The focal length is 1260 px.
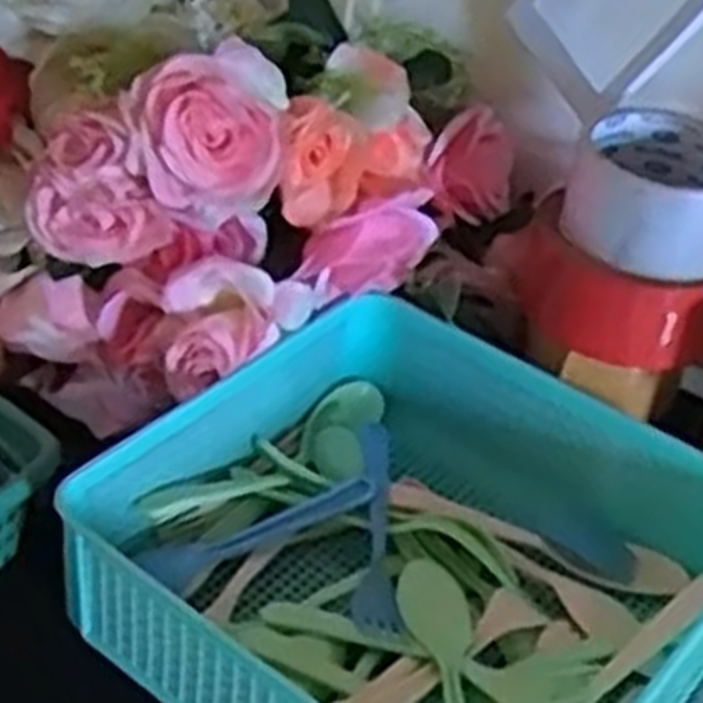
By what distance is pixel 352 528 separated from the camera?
64.3 centimetres

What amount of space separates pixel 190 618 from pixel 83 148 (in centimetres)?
23.6

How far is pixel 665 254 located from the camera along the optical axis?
2.046 ft

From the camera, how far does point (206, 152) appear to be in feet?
2.02

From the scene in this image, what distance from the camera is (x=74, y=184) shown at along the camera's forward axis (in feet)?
2.05

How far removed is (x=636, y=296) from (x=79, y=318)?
293 millimetres

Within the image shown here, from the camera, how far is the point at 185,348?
638mm

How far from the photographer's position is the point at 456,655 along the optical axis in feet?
1.90

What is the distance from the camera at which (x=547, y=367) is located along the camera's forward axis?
68.8 cm

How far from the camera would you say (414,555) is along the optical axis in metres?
0.64

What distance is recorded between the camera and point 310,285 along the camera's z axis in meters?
0.67

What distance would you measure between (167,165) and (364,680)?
0.851ft

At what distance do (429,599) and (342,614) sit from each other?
4.3 centimetres

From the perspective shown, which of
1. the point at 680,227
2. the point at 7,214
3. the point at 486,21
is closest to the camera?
the point at 680,227

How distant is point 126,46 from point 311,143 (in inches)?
4.53

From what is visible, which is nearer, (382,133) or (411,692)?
(411,692)

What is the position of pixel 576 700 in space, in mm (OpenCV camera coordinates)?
(96, 150, 569)

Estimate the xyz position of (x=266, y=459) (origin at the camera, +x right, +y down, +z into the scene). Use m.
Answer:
(-0.046, 0.058, 0.676)

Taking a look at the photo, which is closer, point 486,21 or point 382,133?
point 382,133

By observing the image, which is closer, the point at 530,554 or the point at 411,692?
the point at 411,692

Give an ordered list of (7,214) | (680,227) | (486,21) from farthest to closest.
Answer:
(486,21) > (7,214) > (680,227)

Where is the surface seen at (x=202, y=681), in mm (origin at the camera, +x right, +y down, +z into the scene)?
(-63, 138, 534)

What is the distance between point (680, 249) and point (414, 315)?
0.15 metres
